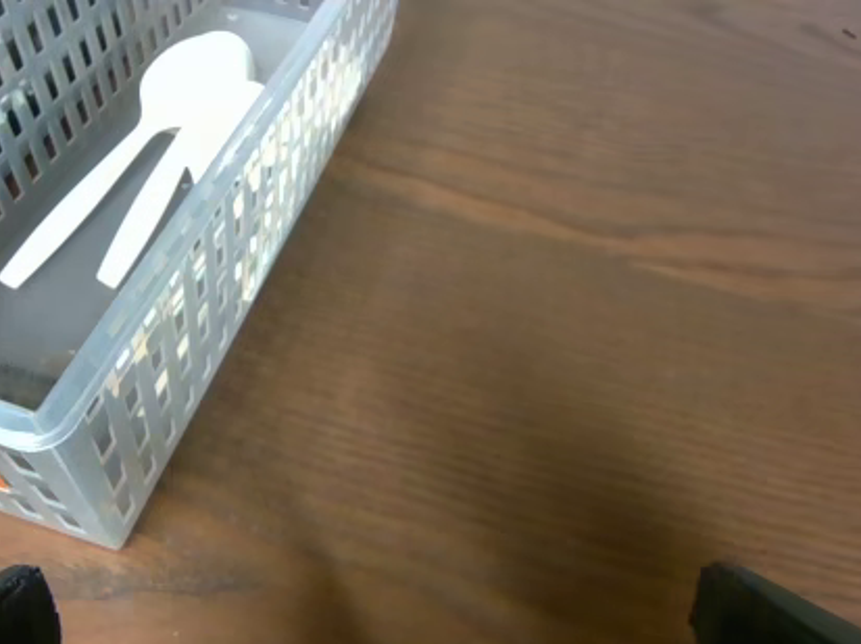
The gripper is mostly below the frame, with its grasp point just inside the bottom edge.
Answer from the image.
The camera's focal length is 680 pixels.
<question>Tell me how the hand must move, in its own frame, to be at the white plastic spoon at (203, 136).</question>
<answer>Left by 2.9 inches; up by 1.6 inches; forward by 10.0 inches</answer>
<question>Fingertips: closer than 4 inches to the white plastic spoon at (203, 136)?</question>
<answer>No</answer>
